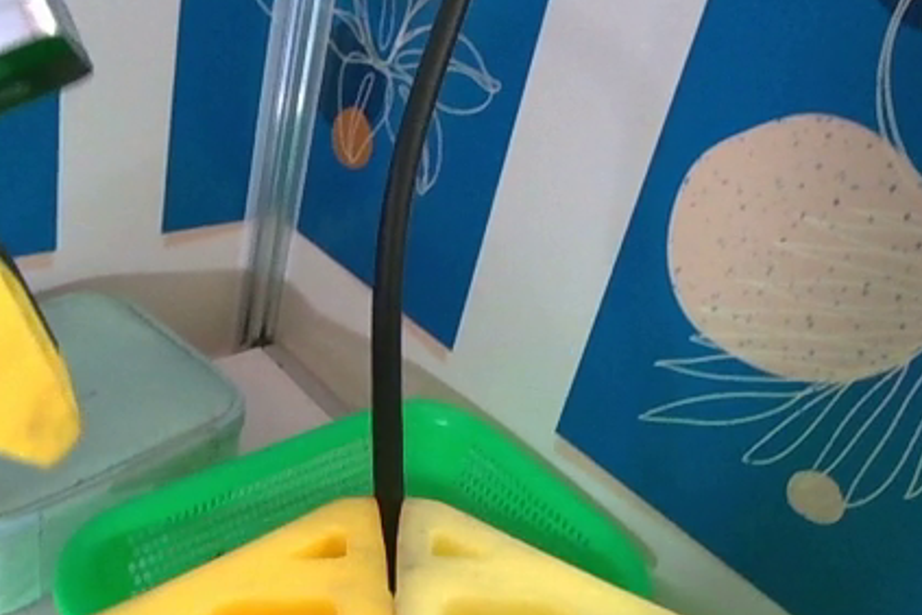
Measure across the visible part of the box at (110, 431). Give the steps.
True size ~ 25.9 cm
Edge pixels: (23, 607), (162, 328)
Size in pixels = sqrt((162 - 23)**2 + (607 - 328)**2) = 312 px
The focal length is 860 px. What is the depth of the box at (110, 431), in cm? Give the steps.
Depth = focal length * true size / size in pixels = 860 * 25.9 / 312 = 71.4 cm
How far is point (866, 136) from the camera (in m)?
0.489
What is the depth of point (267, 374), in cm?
91.4
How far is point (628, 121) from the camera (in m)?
0.607
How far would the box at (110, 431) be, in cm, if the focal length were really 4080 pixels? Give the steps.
Depth = focal length * true size / size in pixels = 4080 * 25.9 / 312 = 338.7 cm
